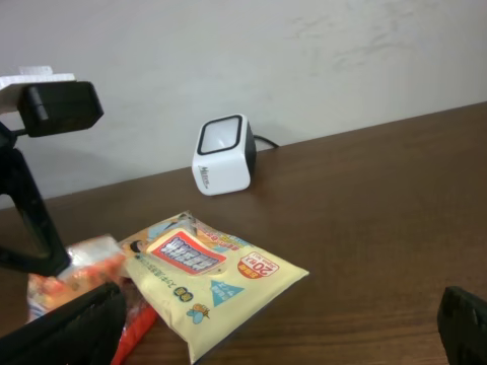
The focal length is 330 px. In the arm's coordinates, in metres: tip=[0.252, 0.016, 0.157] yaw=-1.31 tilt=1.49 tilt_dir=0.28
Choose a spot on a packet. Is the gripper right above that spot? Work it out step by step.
Packet: at (207, 278)
Where the gripper would land: below the image
Error right in the image ≈ -0.105 m
Error up in the image ≈ 0.156 m
Image right, in the arm's axes = (cos(yaw), sin(yaw)) = (cos(-1.31), sin(-1.31)) = (0.258, -0.966)
Image up, in the arm's axes = (-sin(yaw), cos(yaw)) = (0.966, 0.258)
Move = error right · image right + error up · image up = -0.105 · (0.258, -0.966) + 0.156 · (0.966, 0.258) = (0.124, 0.142) m
New position = tip + move = (0.252, 0.016) + (0.124, 0.142) = (0.376, 0.158) m
Length of the move = √(0.124² + 0.142²) = 0.189 m
Lined up (within 0.02 m)? 0.189 ≥ 0.02, so no
